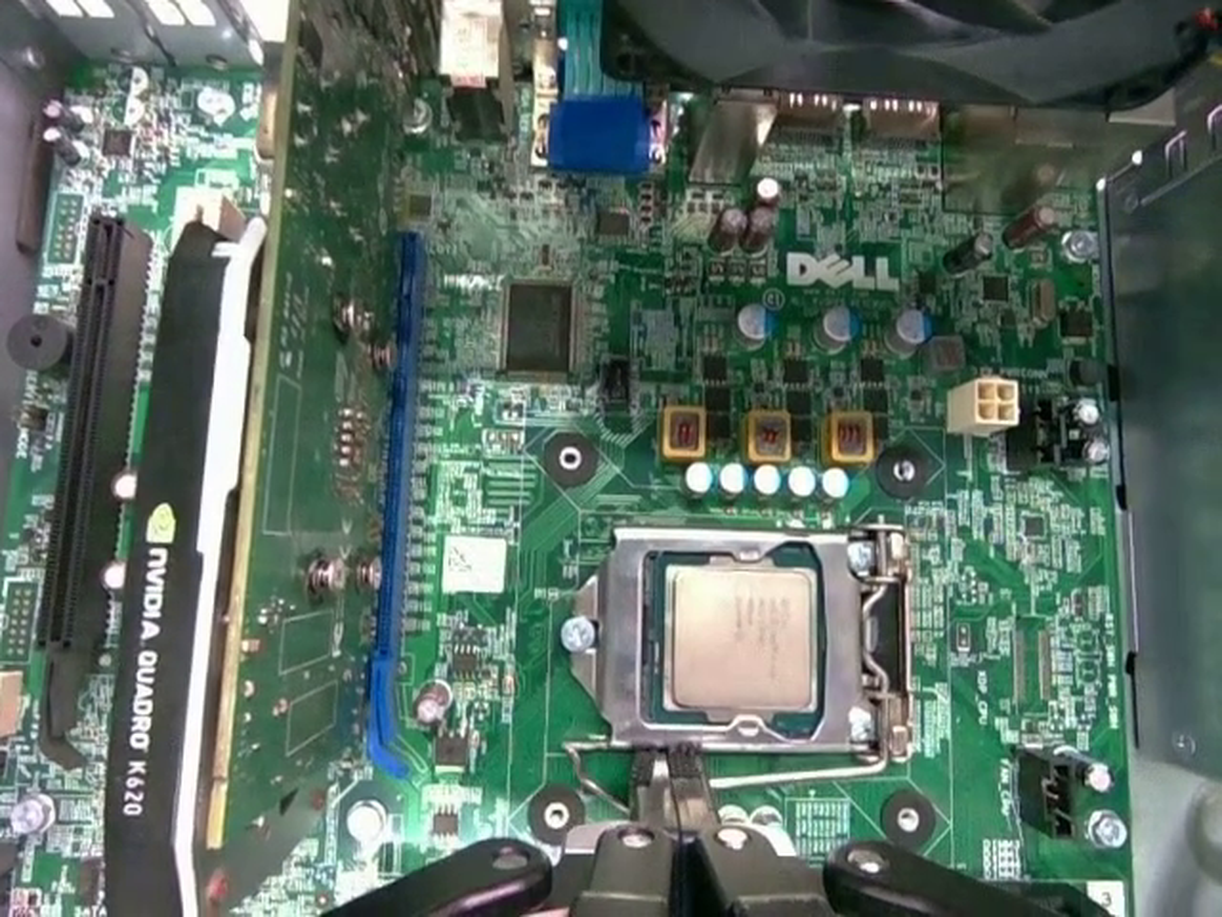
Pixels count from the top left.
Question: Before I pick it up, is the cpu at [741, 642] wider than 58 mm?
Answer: No.

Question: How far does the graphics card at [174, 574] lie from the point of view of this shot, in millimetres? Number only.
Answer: 91

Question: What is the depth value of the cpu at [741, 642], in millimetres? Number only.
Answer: 158

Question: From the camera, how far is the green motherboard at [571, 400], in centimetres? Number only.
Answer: 16.8

